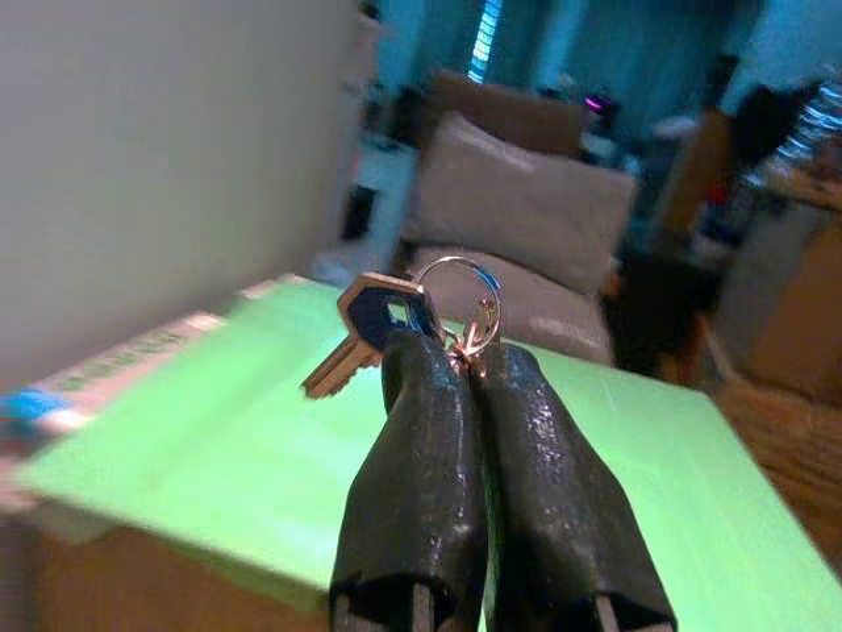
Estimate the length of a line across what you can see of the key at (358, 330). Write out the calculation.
True size ≈ 1.7 cm
Edge pixels: (340, 297), (377, 364)
Size in pixels = √((377 − 340)² + (364 − 297)²) = 77 px
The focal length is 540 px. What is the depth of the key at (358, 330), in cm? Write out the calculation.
Depth = focal length × true size ÷ size in pixels = 540 × 1.7 ÷ 77 = 11.9 cm
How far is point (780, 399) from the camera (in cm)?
103.7
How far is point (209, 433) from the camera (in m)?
0.43
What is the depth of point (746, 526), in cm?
50.7
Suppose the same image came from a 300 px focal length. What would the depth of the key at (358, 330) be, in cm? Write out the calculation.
Depth = focal length × true size ÷ size in pixels = 300 × 1.7 ÷ 77 = 6.6 cm
